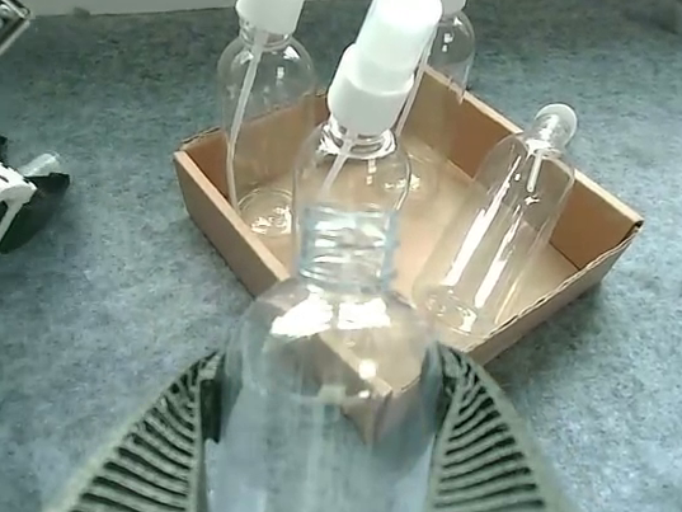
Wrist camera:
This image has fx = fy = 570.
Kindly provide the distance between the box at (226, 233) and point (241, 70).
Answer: ~6.9 cm
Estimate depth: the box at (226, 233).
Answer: ~25.0 cm
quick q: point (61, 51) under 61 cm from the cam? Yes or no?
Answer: yes
